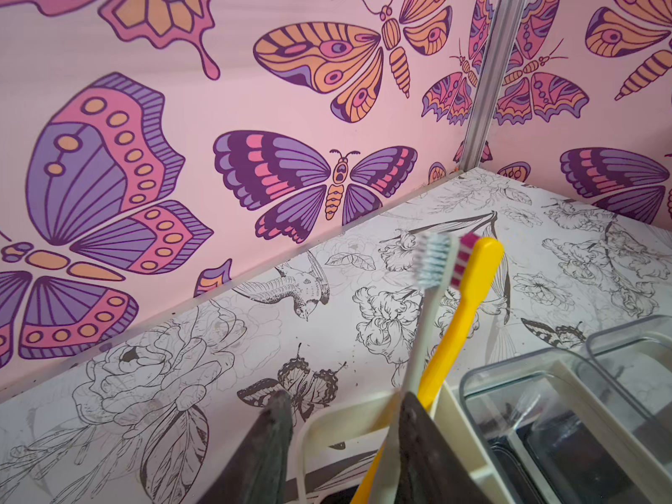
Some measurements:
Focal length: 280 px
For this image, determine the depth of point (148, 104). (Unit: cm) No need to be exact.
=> 25 centimetres
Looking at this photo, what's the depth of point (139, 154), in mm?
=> 264 millimetres
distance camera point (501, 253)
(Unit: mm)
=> 109 millimetres
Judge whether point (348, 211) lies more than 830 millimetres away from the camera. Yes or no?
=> no
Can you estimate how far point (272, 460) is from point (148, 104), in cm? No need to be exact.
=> 29 centimetres
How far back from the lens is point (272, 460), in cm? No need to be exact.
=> 7 centimetres
